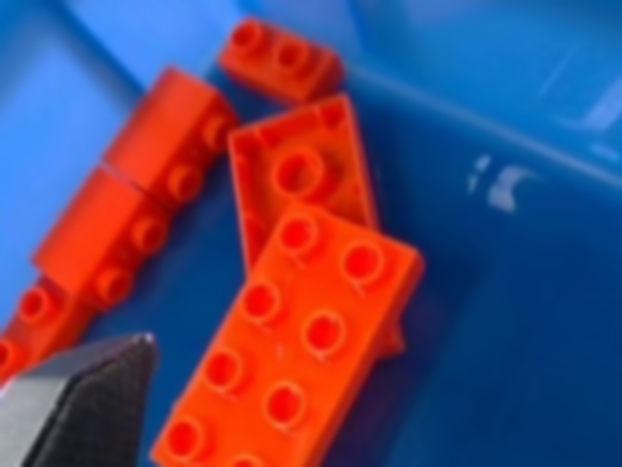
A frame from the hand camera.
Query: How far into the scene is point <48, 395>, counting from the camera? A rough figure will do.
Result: 3 inches.
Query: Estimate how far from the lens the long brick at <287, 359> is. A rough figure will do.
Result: Somewhere near 6 inches.
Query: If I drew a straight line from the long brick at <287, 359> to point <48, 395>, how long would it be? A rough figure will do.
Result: Straight line: 3 inches.
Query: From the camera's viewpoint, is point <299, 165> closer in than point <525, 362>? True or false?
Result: false
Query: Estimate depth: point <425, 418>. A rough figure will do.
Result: Depth: 6 inches.
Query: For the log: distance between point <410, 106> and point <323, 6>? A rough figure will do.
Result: Around 1 inch.
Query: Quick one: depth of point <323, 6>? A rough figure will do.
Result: That's 7 inches.
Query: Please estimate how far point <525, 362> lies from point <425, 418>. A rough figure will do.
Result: Looks like 1 inch.
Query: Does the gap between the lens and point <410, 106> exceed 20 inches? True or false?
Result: false
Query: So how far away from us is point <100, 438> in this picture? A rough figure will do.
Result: 3 inches or so.
